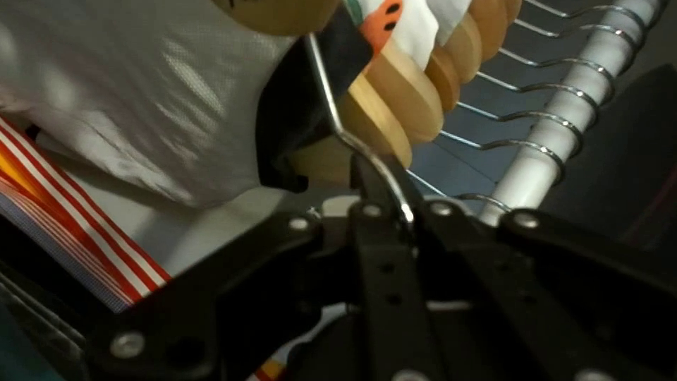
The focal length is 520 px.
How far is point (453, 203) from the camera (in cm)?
13.0
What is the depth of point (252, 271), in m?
0.103
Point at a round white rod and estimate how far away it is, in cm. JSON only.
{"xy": [576, 102], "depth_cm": 28.4}
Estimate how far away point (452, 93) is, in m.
0.284
